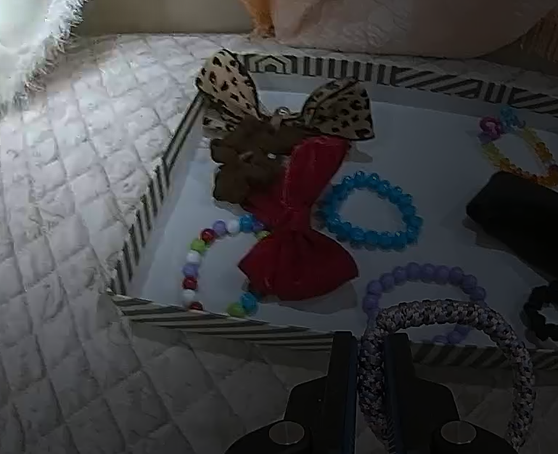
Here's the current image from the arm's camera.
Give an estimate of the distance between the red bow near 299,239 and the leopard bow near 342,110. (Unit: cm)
10.5cm
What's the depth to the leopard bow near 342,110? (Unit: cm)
30.6cm
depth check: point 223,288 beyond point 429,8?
no
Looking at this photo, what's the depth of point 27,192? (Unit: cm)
33.8cm
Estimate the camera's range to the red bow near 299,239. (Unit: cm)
26.1cm
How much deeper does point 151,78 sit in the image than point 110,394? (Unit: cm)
18.2cm
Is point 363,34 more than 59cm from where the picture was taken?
no
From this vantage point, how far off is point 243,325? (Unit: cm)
22.2cm
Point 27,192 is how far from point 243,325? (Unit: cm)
24.2cm
